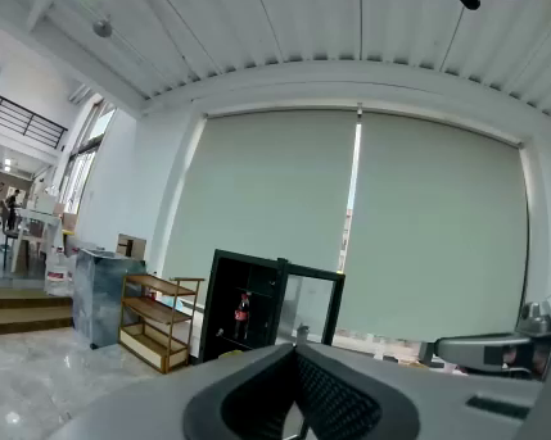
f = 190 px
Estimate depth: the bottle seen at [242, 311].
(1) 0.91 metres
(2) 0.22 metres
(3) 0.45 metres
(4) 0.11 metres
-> (1)
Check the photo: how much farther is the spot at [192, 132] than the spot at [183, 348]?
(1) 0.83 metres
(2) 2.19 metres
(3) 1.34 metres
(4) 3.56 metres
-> (1)
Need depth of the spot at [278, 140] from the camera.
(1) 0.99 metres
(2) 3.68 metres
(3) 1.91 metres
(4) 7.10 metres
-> (3)
